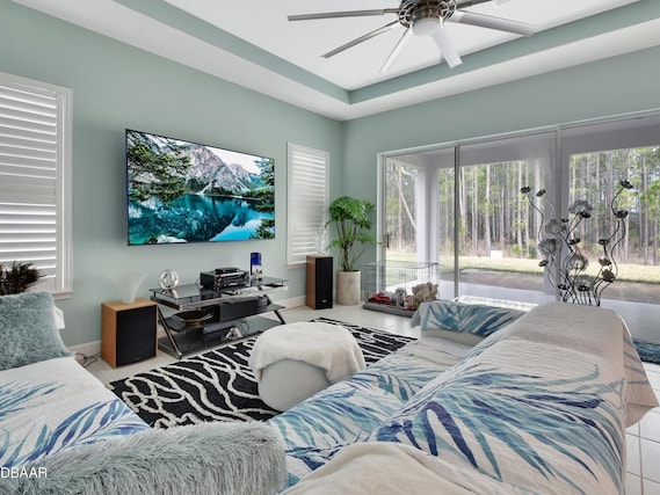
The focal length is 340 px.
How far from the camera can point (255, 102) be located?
4.22 m

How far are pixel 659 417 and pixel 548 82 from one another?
330cm

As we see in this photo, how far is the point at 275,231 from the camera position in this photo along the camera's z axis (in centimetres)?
447

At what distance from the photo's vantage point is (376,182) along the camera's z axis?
520 cm

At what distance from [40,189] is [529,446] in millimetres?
3434

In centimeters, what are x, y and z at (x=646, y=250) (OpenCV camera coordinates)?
(305, 3, 334)

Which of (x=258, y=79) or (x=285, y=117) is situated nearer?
(x=258, y=79)

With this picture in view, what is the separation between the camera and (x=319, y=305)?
15.3ft

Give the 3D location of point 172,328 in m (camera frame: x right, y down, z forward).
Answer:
(-1.47, 0.76, 3.16)

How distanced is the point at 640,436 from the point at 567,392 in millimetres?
1775

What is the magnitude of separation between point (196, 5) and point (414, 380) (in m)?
3.30

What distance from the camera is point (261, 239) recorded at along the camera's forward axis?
165 inches

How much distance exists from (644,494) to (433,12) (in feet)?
8.64

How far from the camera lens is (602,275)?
3.40 metres

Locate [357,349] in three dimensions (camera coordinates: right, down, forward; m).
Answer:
(0.18, 0.65, 2.18)

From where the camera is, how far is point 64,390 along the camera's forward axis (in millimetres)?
1451

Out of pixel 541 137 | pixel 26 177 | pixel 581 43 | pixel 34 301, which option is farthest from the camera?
pixel 541 137

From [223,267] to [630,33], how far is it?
4.45 meters

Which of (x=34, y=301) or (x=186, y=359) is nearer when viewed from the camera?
(x=34, y=301)

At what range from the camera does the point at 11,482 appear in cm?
45

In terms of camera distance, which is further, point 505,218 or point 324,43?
point 505,218

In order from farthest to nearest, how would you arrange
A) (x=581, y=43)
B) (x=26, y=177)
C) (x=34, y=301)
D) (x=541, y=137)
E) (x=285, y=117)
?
(x=285, y=117)
(x=541, y=137)
(x=581, y=43)
(x=26, y=177)
(x=34, y=301)

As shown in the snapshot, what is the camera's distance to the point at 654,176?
328 cm
